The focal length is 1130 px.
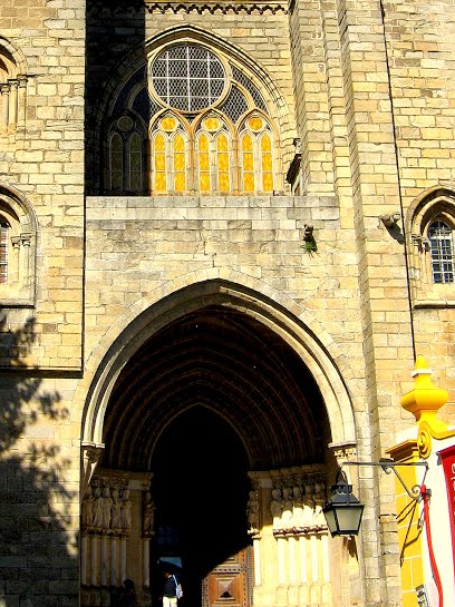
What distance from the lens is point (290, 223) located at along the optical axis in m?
15.7

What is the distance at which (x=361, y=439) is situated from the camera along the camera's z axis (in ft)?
49.4

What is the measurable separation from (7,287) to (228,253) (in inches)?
119

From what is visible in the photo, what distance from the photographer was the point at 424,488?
9.06m

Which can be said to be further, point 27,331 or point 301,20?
point 301,20

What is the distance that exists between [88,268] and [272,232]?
2589 mm

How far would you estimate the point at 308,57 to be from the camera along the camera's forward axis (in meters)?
17.2

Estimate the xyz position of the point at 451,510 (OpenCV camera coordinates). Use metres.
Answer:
(1.61, 1.49, 8.43)

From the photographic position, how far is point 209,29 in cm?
1961

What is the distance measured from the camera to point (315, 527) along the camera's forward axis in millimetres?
16923

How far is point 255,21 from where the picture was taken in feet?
64.8

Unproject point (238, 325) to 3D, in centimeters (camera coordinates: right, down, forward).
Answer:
(16, 33, 1698)

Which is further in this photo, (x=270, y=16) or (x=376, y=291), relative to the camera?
(x=270, y=16)

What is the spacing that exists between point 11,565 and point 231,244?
5058 mm

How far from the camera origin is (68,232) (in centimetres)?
1518

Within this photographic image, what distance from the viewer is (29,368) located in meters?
14.5

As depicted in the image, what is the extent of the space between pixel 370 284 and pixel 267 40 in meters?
6.38

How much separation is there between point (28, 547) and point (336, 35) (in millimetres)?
8525

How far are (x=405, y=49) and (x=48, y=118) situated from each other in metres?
5.33

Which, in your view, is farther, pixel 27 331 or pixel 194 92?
pixel 194 92

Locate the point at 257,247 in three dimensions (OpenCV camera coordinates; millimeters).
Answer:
(406, -766, 15595)
